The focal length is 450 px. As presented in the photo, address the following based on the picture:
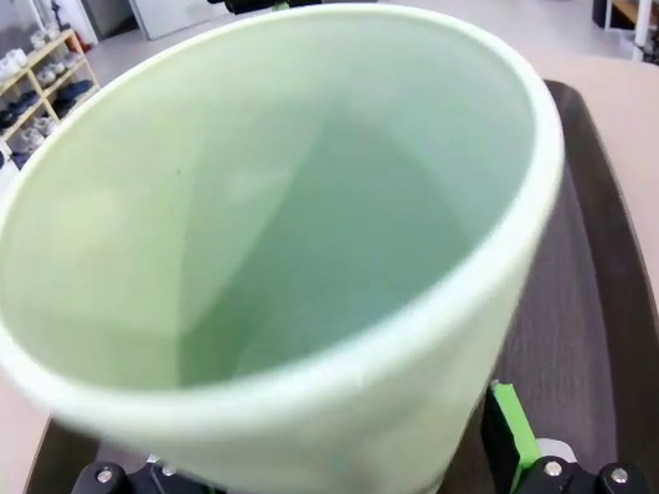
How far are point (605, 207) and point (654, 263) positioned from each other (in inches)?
1.69

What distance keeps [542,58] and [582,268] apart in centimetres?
25.6

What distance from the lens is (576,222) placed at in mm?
228

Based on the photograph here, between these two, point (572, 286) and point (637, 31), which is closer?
point (572, 286)

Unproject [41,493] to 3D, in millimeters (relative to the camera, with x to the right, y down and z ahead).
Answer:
(-147, 121, 169)

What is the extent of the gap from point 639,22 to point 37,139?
3565 mm

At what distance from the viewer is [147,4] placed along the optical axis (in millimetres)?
3364

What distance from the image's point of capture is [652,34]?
1819mm

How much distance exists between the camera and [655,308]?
0.168 m

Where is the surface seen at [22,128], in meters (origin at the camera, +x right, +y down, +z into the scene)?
(-1.912, -0.749, 2.286)

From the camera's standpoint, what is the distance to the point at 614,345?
0.571ft

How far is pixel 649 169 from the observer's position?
0.812 ft

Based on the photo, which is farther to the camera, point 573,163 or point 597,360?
point 573,163

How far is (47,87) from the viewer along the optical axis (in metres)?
2.404

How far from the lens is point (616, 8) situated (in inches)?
84.84

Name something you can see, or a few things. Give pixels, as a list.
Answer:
- pale green cup [276,205]

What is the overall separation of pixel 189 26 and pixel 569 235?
4089 millimetres

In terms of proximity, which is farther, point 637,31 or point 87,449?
point 637,31
